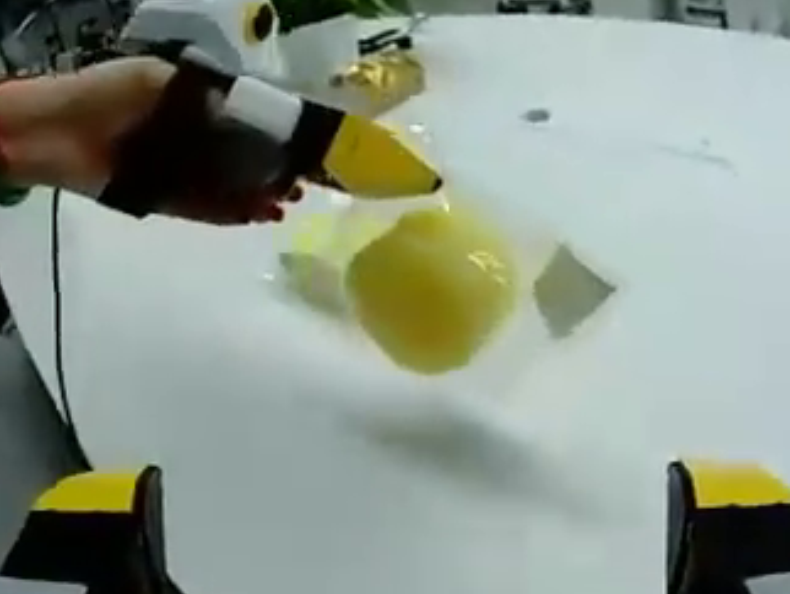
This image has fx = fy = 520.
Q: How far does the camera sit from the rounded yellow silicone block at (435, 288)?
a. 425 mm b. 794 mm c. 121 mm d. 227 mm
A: d
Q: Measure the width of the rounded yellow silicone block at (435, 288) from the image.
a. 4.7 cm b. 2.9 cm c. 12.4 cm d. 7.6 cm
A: d
